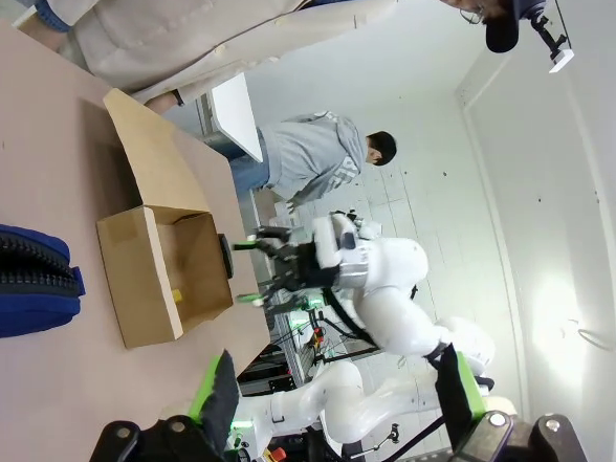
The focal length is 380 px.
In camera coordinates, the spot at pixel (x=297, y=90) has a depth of 2.75 m.
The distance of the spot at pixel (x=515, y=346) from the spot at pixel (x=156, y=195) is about 3.81 m.
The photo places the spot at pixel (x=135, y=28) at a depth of 0.56 m.
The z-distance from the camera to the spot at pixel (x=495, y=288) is 3.32 m.
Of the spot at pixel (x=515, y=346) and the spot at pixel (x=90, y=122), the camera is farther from the spot at pixel (x=515, y=346).
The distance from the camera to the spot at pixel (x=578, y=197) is 1.89 m.
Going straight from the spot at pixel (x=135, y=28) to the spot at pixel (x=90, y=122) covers 0.20 m.
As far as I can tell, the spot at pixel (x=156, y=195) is 0.51 m from the camera.
